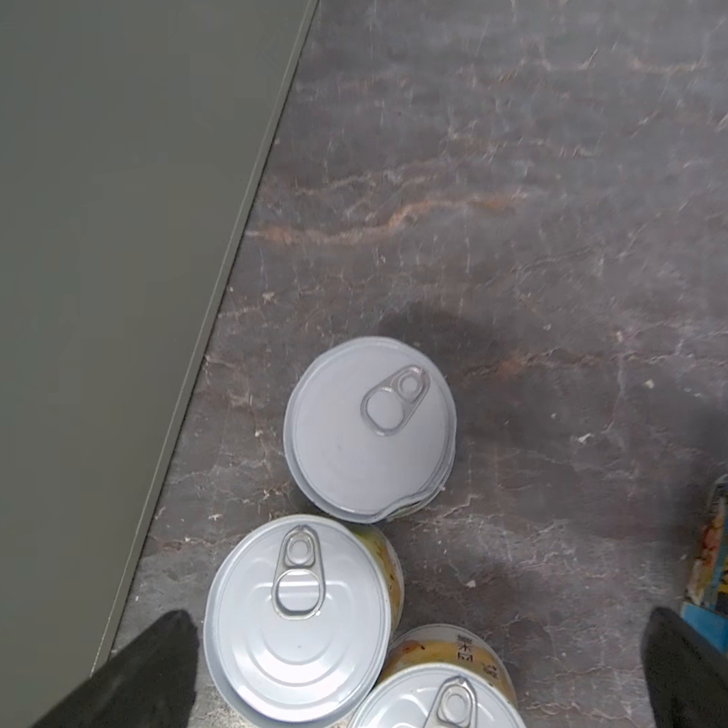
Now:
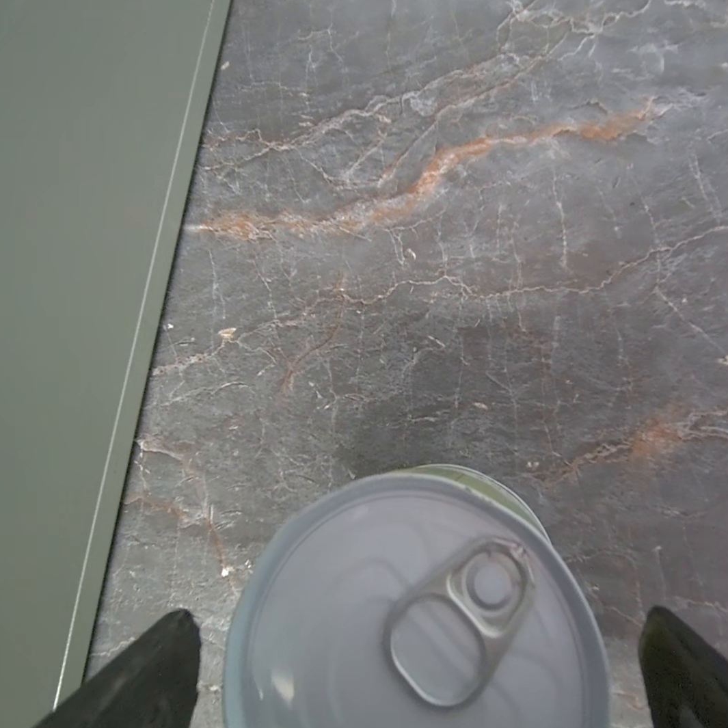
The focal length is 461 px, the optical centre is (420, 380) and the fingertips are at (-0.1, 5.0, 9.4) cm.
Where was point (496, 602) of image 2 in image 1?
[411, 391]
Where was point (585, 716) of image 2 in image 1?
[446, 436]
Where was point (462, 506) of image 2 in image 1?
[403, 353]
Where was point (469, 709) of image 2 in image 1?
[397, 433]
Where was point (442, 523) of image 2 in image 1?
[393, 359]
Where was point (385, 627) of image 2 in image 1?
[363, 400]
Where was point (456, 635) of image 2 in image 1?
[394, 404]
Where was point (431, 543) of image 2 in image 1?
[387, 367]
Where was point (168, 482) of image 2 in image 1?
[224, 381]
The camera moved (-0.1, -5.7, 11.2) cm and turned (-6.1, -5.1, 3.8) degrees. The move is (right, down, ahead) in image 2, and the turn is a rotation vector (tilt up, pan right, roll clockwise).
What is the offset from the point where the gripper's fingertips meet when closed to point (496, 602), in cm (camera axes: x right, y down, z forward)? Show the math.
Match in image 1: (411, 391)
Lens distortion: small
With the camera's turn undone = (411, 391) rotated by (6.1, 5.1, -3.8) degrees = (451, 341)
Shift in y = 341 - 602 = -261 px
Pixels from centre = 341 - 380 = -39 px
Depth = (focal length * move down - pixels from centre * move ahead) / shift = (461 * (-5.7) - (-39) * 11.2) / (-261) = (-2627.7 - (-436.8)) / (-261) = -2190.9 / (-261) = 8.4 cm
Right of the camera ≈ 1.4 cm
Down from the camera ≈ 3.8 cm
Offset = (right, down, depth) - fingertips = (1.4, 3.8, 8.4) - (-0.1, 5.0, 9.4) = (1.5, -1.2, -1.0) cm
Would the fingertips close on that exact spot? maybe
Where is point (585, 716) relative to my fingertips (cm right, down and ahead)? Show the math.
Match in image 1: (446, 436)
Lens distortion: small
With the camera's turn undone = (446, 436) rotated by (6.1, 5.1, -3.8) degrees = (489, 384)
Shift in y = 384 - 716 = -332 px
Pixels from centre = 384 - 380 = 4 px
Depth = (focal length * move down - pixels from centre * move ahead) / shift = (461 * (-5.7) - 4 * 11.2) / (-332) = (-2627.7 - 44.8) / (-332) = -2672.5 / (-332) = 8.0 cm
Right of the camera ≈ 2.9 cm
Down from the camera ≈ 5.5 cm
Offset = (right, down, depth) - fingertips = (2.9, 5.5, 8.0) - (-0.1, 5.0, 9.4) = (3.0, 0.5, -1.4) cm
Would the fingertips close on that exact spot? maybe
